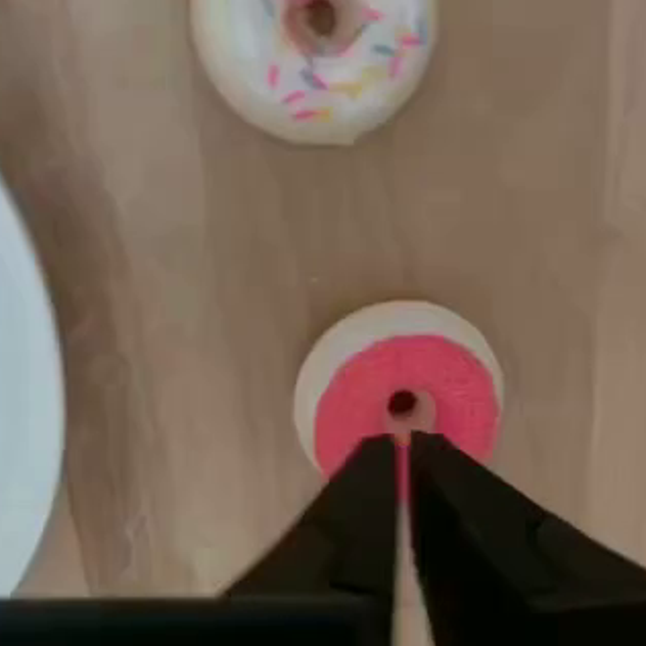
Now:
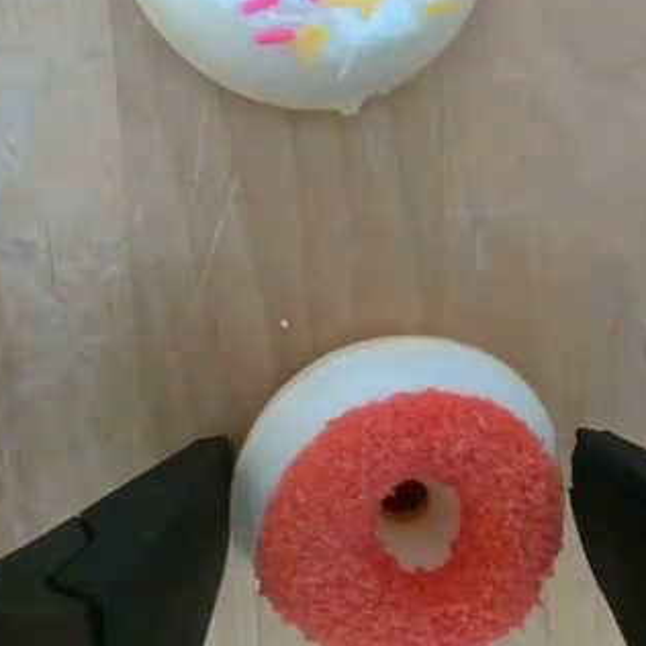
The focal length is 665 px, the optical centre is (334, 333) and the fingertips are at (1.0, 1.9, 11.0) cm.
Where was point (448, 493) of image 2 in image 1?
[428, 397]
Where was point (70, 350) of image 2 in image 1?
[178, 304]
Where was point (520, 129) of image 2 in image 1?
[461, 148]
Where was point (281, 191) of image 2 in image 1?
[308, 195]
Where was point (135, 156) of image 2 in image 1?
[214, 178]
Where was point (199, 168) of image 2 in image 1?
[255, 185]
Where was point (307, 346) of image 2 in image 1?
[330, 296]
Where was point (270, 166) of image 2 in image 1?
[300, 179]
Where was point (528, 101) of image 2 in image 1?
[465, 129]
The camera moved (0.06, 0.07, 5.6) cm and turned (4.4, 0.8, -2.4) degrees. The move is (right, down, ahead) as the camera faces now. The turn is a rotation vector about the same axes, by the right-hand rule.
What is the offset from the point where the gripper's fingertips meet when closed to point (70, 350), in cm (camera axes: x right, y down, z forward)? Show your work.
In image 1: (178, 304)
Lens distortion: small
With the camera's turn undone = (178, 304) rotated by (-4.4, -0.8, 2.4) degrees = (169, 348)
Shift in x = 169 - 70 = 99 px
Pixels from centre = 169 - 334 = -165 px
Depth = (focal length · move right - pixels from centre · move ahead) / shift = (665 · 0.06 - (-165) · 5.6) / 99 = (39.9 - (-924)) / 99 = 963.9 / 99 = 9.7 cm
Right of the camera = (x - centre x) · depth / focal length = (70 - 334) · 9.7 / 665 = -3.9 cm
Down from the camera = (y - centre y) · depth / focal length = (350 - 333) · 9.7 / 665 = 0.2 cm
Offset = (right, down, depth) - fingertips = (-3.9, 0.2, 9.7) - (1.0, 1.9, 11.0) = (-4.9, -1.7, -1.3) cm
Between the fingers? no
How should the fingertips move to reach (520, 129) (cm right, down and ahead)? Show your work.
In image 1: (461, 148)
Lens distortion: small
With the camera's turn undone = (461, 148) rotated by (-4.4, -0.8, 2.4) degrees = (456, 207)
Shift in y = 207 - 129 = 78 px
Pixels from centre = 207 - 333 = -126 px
Depth = (focal length · move down - pixels from centre · move ahead) / shift = (665 · 0.07 - (-126) · 5.6) / 78 = (46.55 - (-705.6)) / 78 = 752.15 / 78 = 9.6 cm
Right of the camera = (x - centre x) · depth / focal length = (520 - 334) · 9.6 / 665 = 2.7 cm
Down from the camera = (y - centre y) · depth / focal length = (129 - 333) · 9.6 / 665 = -2.9 cm
Offset = (right, down, depth) - fingertips = (2.7, -2.9, 9.6) - (1.0, 1.9, 11.0) = (1.7, -4.8, -1.4) cm
Between the fingers? no
